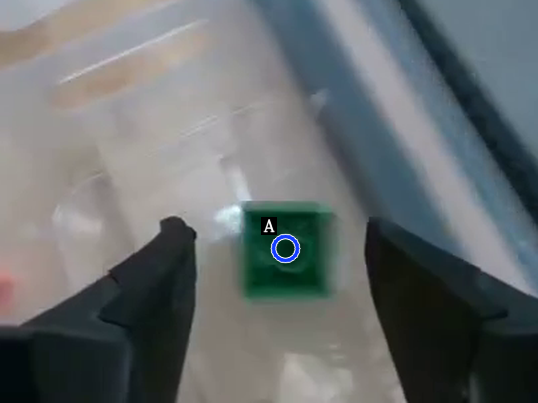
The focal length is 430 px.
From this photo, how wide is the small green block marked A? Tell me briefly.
Approximately 3.2 cm.
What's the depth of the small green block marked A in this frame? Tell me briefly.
The camera is 15.6 cm from the small green block marked A.
